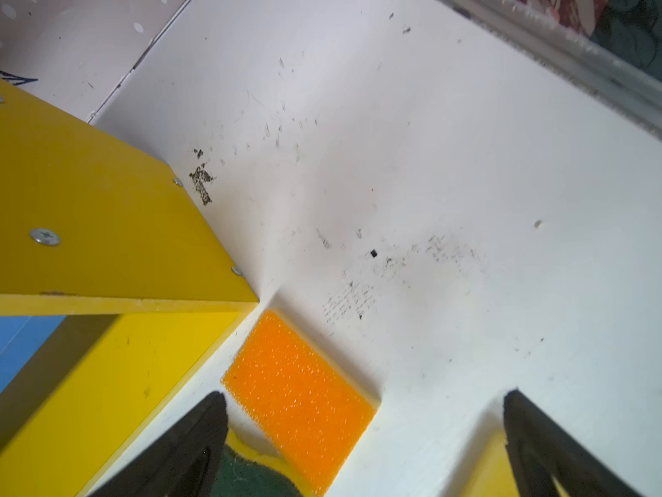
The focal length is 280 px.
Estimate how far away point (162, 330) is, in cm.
26.4
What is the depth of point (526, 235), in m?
0.203
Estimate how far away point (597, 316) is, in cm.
18.3
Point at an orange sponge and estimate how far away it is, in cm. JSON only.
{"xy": [298, 397], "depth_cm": 20.8}
